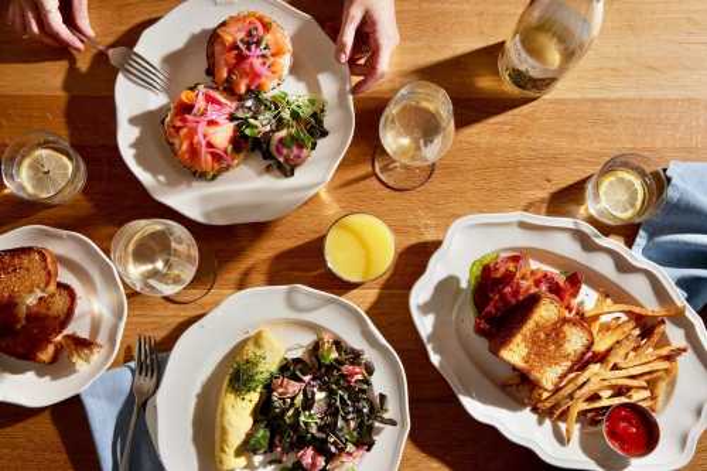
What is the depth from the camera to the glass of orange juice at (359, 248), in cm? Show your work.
Opposite edges: (322, 248), (396, 248)
Actual size across the line of sight ≈ 8.6 cm
Size in the image = 396 - 322 = 74 px
Focal length ≈ 590 px
Depth = focal length × actual size / size in the image = 590 × 8.6 / 74 = 68.6 cm
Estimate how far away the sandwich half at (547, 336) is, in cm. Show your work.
Opposite edges: (566, 307), (514, 369)
Actual size across the line of sight ≈ 8.7 cm
Size in the image = √((566 - 514)² + (369 - 307)²) = 81 px
Depth = focal length × actual size / size in the image = 590 × 8.7 / 81 = 63.4 cm
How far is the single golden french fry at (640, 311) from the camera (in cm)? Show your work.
Opposite edges: (589, 311), (684, 311)
Actual size across the line of sight ≈ 10.6 cm
Size in the image = 684 - 589 = 95 px
Depth = focal length × actual size / size in the image = 590 × 10.6 / 95 = 65.8 cm
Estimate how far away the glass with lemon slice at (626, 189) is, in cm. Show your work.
Opposite edges: (585, 188), (666, 188)
Actual size across the line of sight ≈ 9.7 cm
Size in the image = 666 - 585 = 81 px
Depth = focal length × actual size / size in the image = 590 × 9.7 / 81 = 70.7 cm
